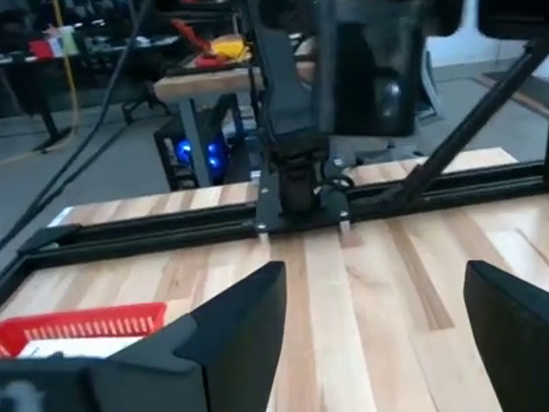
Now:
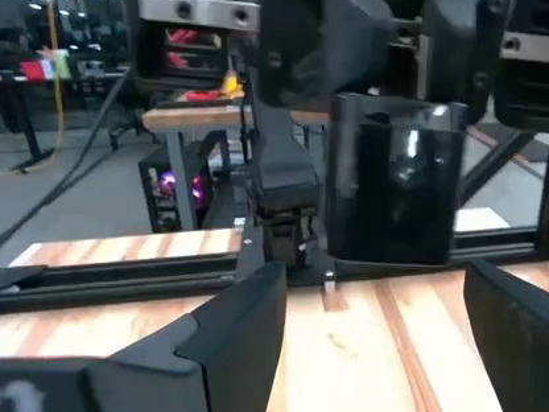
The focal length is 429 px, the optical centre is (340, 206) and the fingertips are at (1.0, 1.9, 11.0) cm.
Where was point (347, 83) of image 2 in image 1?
out of view
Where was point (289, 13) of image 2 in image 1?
out of view
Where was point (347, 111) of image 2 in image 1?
[322, 14]
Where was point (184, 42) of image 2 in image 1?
out of view
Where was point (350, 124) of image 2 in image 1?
[327, 27]
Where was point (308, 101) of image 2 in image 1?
[298, 18]
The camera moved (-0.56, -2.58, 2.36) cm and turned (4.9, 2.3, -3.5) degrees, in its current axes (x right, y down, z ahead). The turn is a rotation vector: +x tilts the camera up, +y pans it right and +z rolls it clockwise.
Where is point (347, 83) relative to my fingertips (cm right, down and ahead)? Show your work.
In image 1: out of view, so can't triangulate
Depth by eye ~ 10.1 cm
Right of the camera = (x - centre x) * depth / focal length = (347 - 340) * 10.1 / 429 = 0.2 cm
Down from the camera = (y - centre y) * depth / focal length = (83 - 206) * 10.1 / 429 = -2.9 cm
From the fingertips = (right, down, depth) - fingertips = (0.2, -2.9, 10.1) - (1.0, 1.9, 11.0) = (-0.8, -4.8, -0.9) cm
Between the fingers? no
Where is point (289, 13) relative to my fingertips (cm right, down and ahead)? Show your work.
In image 1: out of view, so can't triangulate
Depth by eye ~ 14.2 cm
Right of the camera = (x - centre x) * depth / focal length = (289 - 340) * 14.2 / 429 = -1.7 cm
Down from the camera = (y - centre y) * depth / focal length = (13 - 206) * 14.2 / 429 = -6.4 cm
From the fingertips = (right, down, depth) - fingertips = (-1.7, -6.4, 14.2) - (1.0, 1.9, 11.0) = (-2.7, -8.3, 3.2) cm
Between the fingers? no
